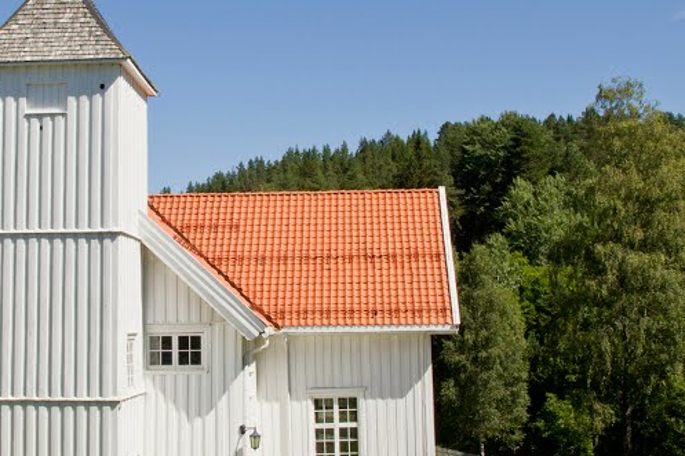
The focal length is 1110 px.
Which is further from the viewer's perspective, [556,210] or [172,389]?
[556,210]

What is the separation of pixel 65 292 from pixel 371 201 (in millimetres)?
9904

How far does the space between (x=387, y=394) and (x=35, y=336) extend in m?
8.17

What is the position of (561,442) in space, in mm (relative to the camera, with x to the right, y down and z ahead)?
(7590, 7484, 39911)

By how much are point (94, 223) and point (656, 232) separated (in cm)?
2589

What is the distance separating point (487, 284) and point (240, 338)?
71.9ft

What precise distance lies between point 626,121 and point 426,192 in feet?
57.9

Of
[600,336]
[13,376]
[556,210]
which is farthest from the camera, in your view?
[556,210]

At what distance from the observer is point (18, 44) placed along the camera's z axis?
18715 mm

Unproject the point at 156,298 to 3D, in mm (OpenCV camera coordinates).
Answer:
(-3483, 1319, 20622)

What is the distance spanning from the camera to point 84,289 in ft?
60.4

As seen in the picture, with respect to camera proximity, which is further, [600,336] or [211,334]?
[600,336]

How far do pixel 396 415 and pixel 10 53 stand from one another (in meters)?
10.9

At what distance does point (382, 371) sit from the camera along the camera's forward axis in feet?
77.4

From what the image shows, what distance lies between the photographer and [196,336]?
20.7 m

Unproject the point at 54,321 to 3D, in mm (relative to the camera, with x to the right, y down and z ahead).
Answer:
(-4836, 1581, 18376)

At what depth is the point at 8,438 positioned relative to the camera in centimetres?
1825

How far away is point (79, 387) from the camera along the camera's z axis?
1829cm

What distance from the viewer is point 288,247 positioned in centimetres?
2532

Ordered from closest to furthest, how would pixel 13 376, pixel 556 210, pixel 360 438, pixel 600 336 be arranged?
1. pixel 13 376
2. pixel 360 438
3. pixel 600 336
4. pixel 556 210

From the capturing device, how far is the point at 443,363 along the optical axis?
40.6m

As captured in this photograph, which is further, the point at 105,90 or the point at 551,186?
the point at 551,186

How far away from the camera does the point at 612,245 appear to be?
39251 millimetres
